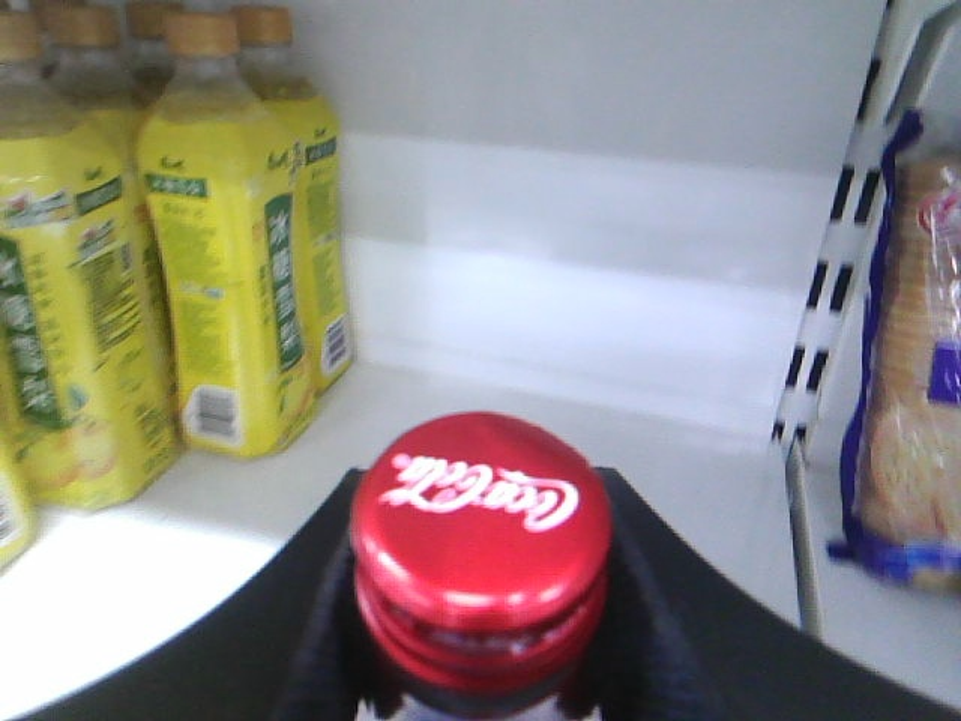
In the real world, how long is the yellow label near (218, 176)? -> close to 6.6in
